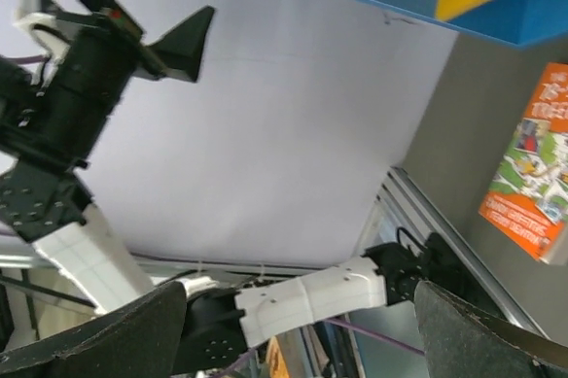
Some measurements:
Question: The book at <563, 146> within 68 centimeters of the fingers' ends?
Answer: Yes.

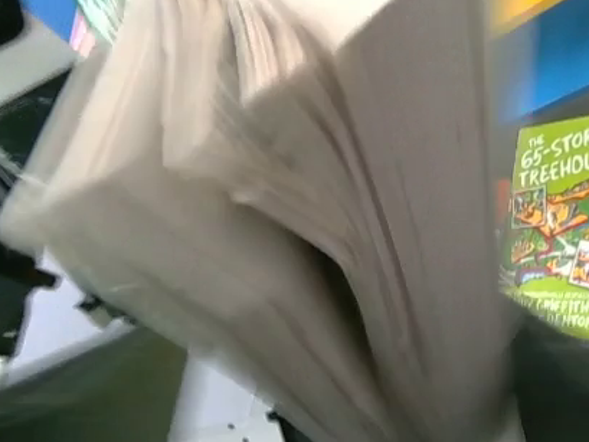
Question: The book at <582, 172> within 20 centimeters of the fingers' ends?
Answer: No.

